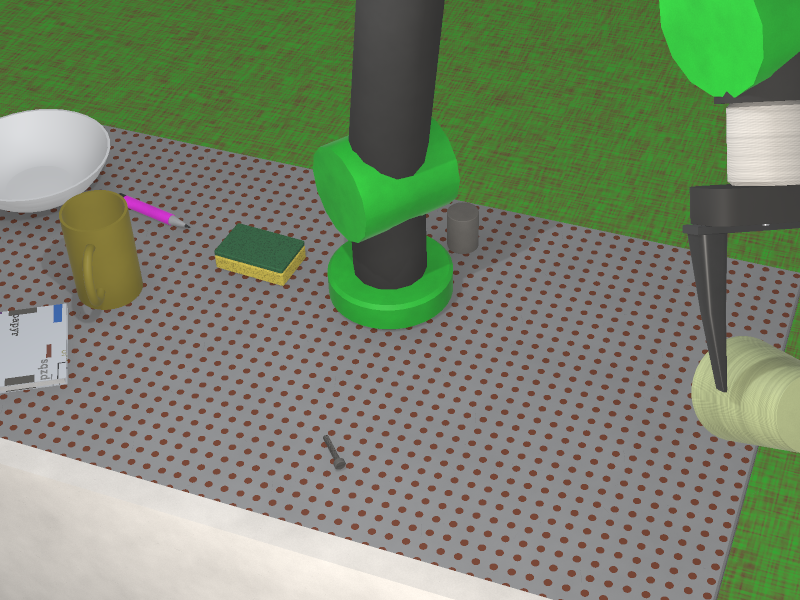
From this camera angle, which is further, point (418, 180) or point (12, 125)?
point (12, 125)

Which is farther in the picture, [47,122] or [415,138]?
[47,122]

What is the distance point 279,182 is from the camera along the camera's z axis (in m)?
1.721

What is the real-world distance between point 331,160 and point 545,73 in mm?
1736

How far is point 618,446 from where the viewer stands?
54.43 inches

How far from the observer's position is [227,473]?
1372 millimetres

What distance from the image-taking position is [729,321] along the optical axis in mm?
1511

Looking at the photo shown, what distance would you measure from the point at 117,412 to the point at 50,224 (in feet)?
1.100

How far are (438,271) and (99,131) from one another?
19.18 inches

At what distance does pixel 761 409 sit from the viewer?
99.2 centimetres

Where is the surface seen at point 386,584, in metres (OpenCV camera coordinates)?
(-0.008, 0.173, 0.861)

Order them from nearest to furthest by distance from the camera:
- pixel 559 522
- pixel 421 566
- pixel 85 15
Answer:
1. pixel 421 566
2. pixel 559 522
3. pixel 85 15

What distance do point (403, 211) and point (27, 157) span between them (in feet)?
1.892

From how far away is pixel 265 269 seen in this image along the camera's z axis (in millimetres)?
1571

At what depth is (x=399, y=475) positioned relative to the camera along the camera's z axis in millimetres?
1363

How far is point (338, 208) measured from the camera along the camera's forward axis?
4.775 ft

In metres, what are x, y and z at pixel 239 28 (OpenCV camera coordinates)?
(-0.369, -0.624, 3.260)
